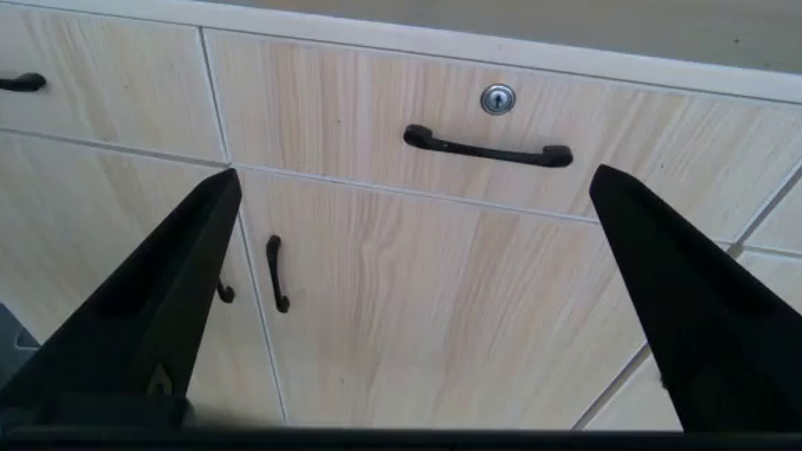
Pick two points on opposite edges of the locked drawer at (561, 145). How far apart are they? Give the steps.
Physical size ≈ 41.3 cm
Edges: (217, 98), (782, 176)
Size in the image = √((782 − 217)² + (176 − 98)²) = 570 px
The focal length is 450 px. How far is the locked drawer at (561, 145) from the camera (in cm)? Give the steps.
Depth = focal length × physical size / size in the image = 450 × 41.3 / 570 = 32.6 cm
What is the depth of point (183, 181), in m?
0.406
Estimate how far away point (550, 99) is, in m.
0.304
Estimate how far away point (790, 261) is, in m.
0.373
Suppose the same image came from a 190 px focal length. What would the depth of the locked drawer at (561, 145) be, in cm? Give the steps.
Depth = focal length × physical size / size in the image = 190 × 41.3 / 570 = 13.8 cm
